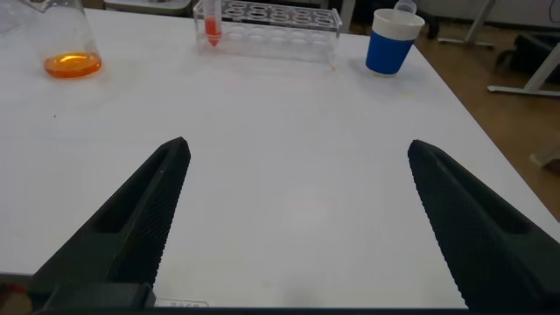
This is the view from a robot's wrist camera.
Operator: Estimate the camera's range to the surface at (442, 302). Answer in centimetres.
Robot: 22.8 cm.
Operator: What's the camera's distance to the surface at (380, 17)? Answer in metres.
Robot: 0.463 m.
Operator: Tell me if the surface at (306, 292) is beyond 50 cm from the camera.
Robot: No.
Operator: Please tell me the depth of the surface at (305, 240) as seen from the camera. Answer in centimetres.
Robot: 25.7 cm.
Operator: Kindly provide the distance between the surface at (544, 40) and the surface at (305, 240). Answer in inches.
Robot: 120.5 in.
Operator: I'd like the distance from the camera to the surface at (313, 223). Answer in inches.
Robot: 10.7 in.
